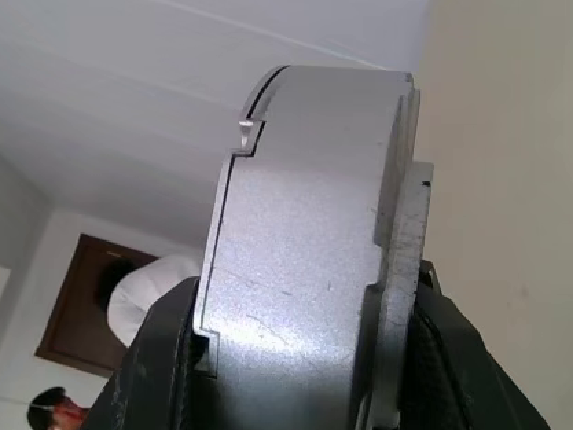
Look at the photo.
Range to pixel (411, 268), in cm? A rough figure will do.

8

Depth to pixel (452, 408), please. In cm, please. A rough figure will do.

7

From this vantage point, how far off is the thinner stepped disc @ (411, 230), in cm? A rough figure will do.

9

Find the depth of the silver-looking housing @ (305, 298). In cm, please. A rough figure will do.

8

